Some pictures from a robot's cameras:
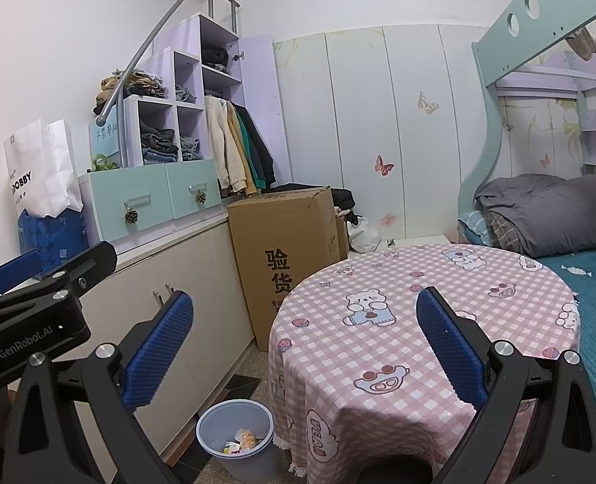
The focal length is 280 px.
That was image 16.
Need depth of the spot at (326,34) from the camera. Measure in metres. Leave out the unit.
1.52
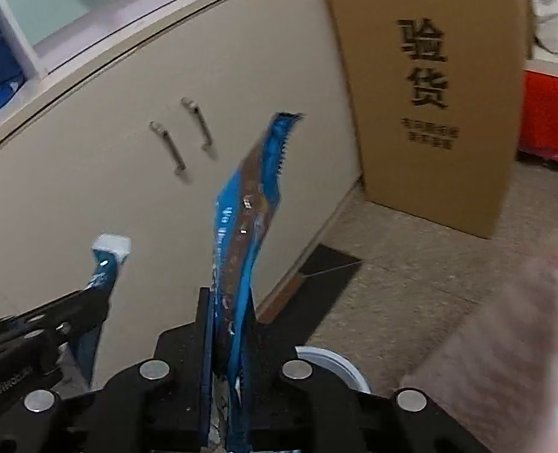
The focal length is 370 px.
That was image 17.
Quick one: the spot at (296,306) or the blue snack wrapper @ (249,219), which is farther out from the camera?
spot at (296,306)
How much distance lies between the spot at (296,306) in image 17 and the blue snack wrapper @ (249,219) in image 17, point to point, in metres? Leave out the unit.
0.90
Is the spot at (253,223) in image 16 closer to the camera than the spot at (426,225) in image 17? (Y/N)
N
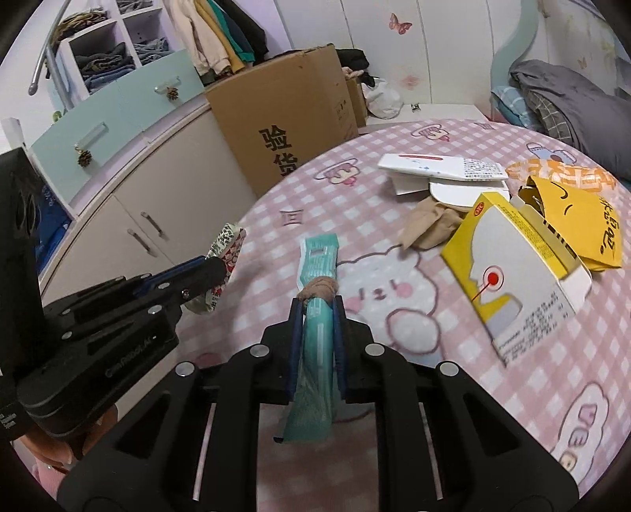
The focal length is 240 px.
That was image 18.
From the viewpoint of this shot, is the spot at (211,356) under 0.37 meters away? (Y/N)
Y
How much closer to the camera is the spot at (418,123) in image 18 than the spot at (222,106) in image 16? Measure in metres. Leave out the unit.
1.08
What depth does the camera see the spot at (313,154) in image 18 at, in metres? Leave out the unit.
0.84
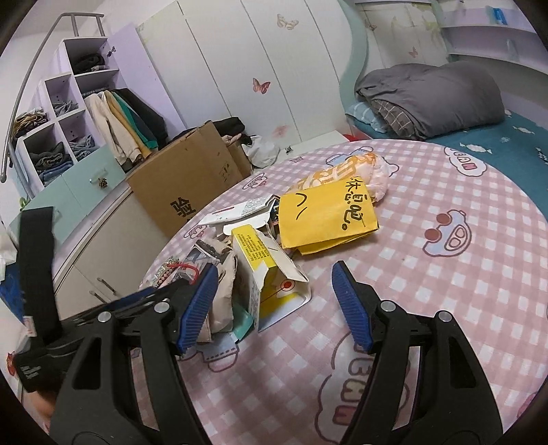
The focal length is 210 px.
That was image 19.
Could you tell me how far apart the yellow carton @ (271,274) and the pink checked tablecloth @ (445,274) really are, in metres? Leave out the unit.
0.14
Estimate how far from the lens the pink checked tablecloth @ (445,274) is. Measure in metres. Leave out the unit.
0.12
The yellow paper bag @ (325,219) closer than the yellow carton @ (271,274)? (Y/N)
N
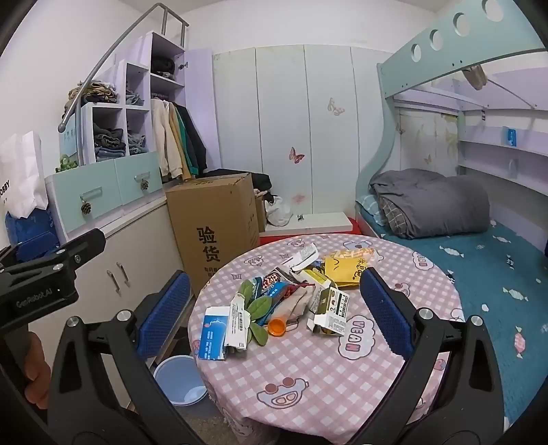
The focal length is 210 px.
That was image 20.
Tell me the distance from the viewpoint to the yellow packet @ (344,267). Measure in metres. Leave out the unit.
0.41
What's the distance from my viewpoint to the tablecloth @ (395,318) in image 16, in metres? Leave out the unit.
0.43
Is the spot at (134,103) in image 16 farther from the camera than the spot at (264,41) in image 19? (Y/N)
N
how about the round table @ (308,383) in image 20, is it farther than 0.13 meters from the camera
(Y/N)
Y
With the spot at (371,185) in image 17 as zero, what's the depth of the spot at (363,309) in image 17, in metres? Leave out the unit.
-0.19
